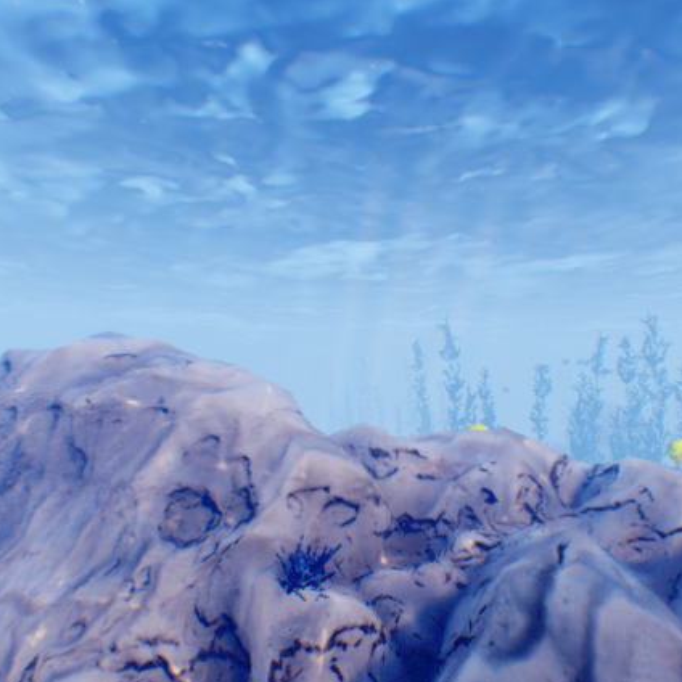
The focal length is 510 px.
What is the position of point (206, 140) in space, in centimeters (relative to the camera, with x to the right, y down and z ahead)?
(-404, -618, 1745)

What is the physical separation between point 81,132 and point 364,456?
621 inches

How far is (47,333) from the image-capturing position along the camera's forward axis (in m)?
80.5

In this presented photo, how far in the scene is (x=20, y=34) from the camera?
13.1 metres

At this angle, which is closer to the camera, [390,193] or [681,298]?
[390,193]

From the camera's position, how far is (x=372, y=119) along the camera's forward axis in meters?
15.4

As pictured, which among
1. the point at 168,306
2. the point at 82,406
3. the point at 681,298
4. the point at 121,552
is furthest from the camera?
the point at 168,306

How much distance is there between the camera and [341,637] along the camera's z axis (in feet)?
14.2

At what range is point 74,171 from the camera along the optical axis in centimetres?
2058

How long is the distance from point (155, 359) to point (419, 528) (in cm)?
433

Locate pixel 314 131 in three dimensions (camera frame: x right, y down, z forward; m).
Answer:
(-0.66, -6.23, 16.31)

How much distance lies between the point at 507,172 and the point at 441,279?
17.1m

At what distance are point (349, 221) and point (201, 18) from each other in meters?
12.9

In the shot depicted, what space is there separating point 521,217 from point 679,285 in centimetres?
1953

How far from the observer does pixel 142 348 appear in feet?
26.3

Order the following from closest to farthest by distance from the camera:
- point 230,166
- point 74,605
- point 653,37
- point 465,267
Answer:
point 74,605
point 653,37
point 230,166
point 465,267

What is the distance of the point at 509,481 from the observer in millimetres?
5666

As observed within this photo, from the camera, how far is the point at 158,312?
5582 centimetres

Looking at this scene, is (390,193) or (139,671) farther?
(390,193)

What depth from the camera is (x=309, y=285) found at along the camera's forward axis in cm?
3909

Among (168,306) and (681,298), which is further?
(168,306)

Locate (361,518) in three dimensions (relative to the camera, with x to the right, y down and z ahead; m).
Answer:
(0.24, 1.96, 5.52)

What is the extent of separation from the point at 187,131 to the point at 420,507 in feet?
48.7
